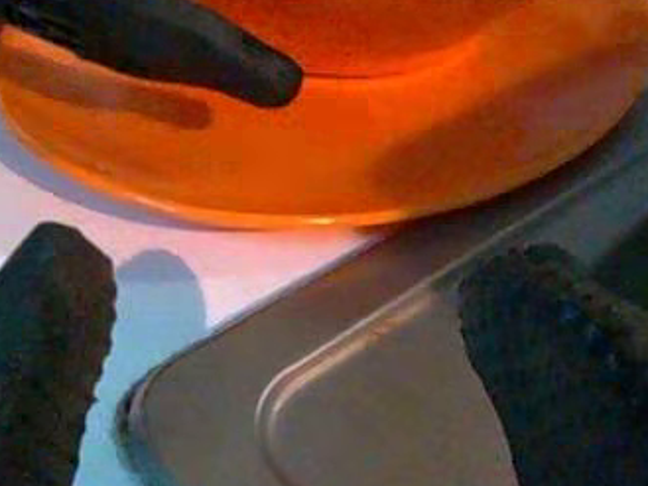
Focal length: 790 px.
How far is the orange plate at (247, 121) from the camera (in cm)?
24.7
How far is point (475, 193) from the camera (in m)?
0.214
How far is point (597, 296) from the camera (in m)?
0.083
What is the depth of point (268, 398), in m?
0.178
